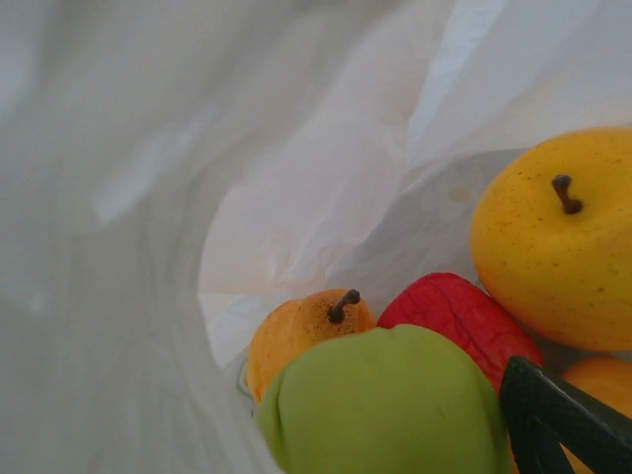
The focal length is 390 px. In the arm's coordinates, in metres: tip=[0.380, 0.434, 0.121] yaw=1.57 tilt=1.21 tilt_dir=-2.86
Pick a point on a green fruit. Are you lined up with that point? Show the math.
Green fruit: at (385, 405)
Going straight down, the gripper lands at: (328, 378)
Offset right in the picture ≈ 0.014 m
Offset up in the picture ≈ -0.008 m
Picture right, in the arm's axes = (cos(yaw), sin(yaw)) = (cos(1.57), sin(1.57)) = (0.001, 1.000)
Picture up, in the arm's axes = (-sin(yaw), cos(yaw)) = (-1.000, 0.001)
Move = offset right * picture right + offset up * picture up = 0.014 * (0.001, 1.000) + (-0.008) * (-1.000, 0.001) = (0.008, 0.014) m
Goal = tip + move = (0.380, 0.434) + (0.008, 0.014) = (0.388, 0.448) m
Length of the move = sqrt(0.008^2 + 0.014^2) = 0.016 m
Lined up (within 0.02 m)? 0.016 < 0.02, so yes
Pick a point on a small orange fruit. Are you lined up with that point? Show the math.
Small orange fruit: at (296, 331)
Going straight down, the gripper lands at: (328, 378)
Offset right in the picture ≈ -0.044 m
Offset up in the picture ≈ 0.038 m
Picture right, in the arm's axes = (cos(yaw), sin(yaw)) = (cos(1.57), sin(1.57)) = (0.001, 1.000)
Picture up, in the arm's axes = (-sin(yaw), cos(yaw)) = (-1.000, 0.001)
Move = offset right * picture right + offset up * picture up = -0.044 * (0.001, 1.000) + 0.038 * (-1.000, 0.001) = (-0.038, -0.044) m
Goal = tip + move = (0.380, 0.434) + (-0.038, -0.044) = (0.342, 0.390) m
Length of the move = sqrt((-0.038)^2 + (-0.044)^2) = 0.058 m
Lined up (within 0.02 m)? 0.058 >= 0.02, so no
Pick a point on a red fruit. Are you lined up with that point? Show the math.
Red fruit: at (456, 308)
Going straight down, the gripper lands at: (328, 378)
Offset right in the picture ≈ 0.018 m
Offset up in the picture ≈ 0.036 m
Picture right, in the arm's axes = (cos(yaw), sin(yaw)) = (cos(1.57), sin(1.57)) = (0.001, 1.000)
Picture up, in the arm's axes = (-sin(yaw), cos(yaw)) = (-1.000, 0.001)
Move = offset right * picture right + offset up * picture up = 0.018 * (0.001, 1.000) + 0.036 * (-1.000, 0.001) = (-0.036, 0.018) m
Goal = tip + move = (0.380, 0.434) + (-0.036, 0.018) = (0.344, 0.452) m
Length of the move = sqrt((-0.036)^2 + 0.018^2) = 0.040 m
Lined up (within 0.02 m)? 0.040 >= 0.02, so no
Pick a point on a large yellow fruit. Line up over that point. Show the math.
Large yellow fruit: at (558, 242)
Going straight down, the gripper lands at: (328, 378)
Offset right in the picture ≈ 0.058 m
Offset up in the picture ≈ 0.041 m
Picture right, in the arm's axes = (cos(yaw), sin(yaw)) = (cos(1.57), sin(1.57)) = (0.001, 1.000)
Picture up, in the arm's axes = (-sin(yaw), cos(yaw)) = (-1.000, 0.001)
Move = offset right * picture right + offset up * picture up = 0.058 * (0.001, 1.000) + 0.041 * (-1.000, 0.001) = (-0.041, 0.058) m
Goal = tip + move = (0.380, 0.434) + (-0.041, 0.058) = (0.339, 0.492) m
Length of the move = sqrt((-0.041)^2 + 0.058^2) = 0.071 m
Lined up to begin with (within 0.02 m)? 0.071 >= 0.02, so no
